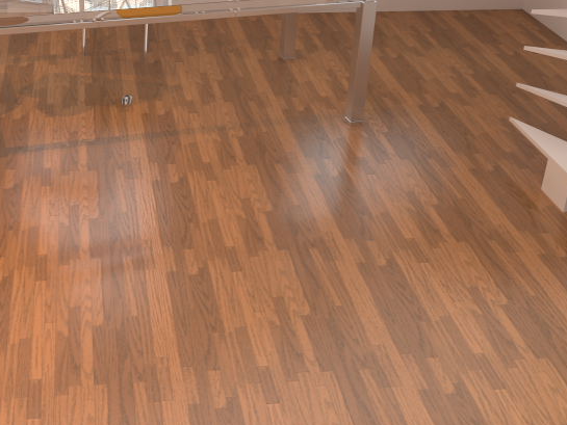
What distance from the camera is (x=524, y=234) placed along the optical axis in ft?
13.9

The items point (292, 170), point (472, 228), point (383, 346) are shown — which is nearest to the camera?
point (383, 346)

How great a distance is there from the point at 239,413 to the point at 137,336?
54cm

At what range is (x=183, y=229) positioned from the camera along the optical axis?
408 cm

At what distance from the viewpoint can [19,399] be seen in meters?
3.05

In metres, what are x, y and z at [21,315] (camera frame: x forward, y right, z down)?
(3.45, -1.00, 0.39)

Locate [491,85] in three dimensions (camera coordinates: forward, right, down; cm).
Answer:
(578, 126, -78)

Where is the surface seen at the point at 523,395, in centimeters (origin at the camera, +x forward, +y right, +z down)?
(329, 82, 63)

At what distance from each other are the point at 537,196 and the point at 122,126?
2159mm

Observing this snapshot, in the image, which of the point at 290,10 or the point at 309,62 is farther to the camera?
the point at 309,62

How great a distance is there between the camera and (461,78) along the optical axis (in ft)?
19.2

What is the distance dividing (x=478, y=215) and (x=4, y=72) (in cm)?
298

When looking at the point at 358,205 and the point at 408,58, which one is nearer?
the point at 358,205

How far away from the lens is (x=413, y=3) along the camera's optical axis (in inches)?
275

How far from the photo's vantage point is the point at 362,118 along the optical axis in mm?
5175

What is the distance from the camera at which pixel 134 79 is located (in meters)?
5.54

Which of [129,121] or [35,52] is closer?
[129,121]

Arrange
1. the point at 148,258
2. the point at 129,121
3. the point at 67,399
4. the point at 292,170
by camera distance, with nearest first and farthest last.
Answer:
the point at 67,399 → the point at 148,258 → the point at 292,170 → the point at 129,121

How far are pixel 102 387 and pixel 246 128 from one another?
2.21 m

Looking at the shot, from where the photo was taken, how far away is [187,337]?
3.41 metres

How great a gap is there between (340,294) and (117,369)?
3.22 feet

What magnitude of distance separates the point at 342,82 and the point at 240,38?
3.14 feet

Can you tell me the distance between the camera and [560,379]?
3.38m
